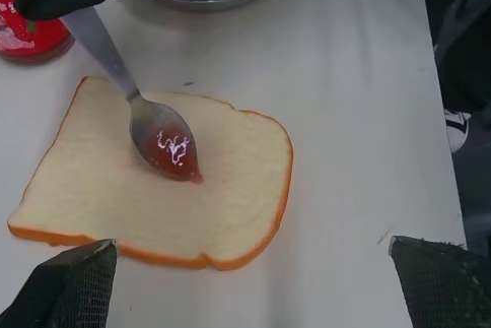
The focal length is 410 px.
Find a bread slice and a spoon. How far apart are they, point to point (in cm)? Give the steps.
Bread slice: at (92, 190), depth ≈ 22.1 cm
Spoon: at (162, 137), depth ≈ 20.3 cm
Difference in the image plane ≈ 4.8 cm
Depth difference = 22.1 - 20.3 = 1.8 cm
Total distance = √(difference in the image plane² + depth difference²) = √(4.8² + 1.8²) = 5.1 cm
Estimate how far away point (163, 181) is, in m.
0.217
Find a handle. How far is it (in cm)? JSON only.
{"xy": [83, 22], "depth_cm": 15.9}
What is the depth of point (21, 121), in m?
0.251
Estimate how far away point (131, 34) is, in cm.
28.6
